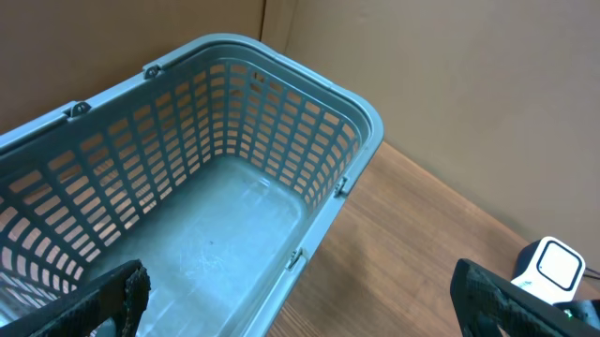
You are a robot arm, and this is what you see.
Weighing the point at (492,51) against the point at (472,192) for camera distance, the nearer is the point at (492,51).
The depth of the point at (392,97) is 77.1 cm.
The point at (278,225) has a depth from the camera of 57.3 cm.
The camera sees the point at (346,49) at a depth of 77.6 cm.
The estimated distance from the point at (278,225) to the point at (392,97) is 44.3 cm.
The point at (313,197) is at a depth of 57.8 cm.
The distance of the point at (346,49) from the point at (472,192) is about 48.8 cm.
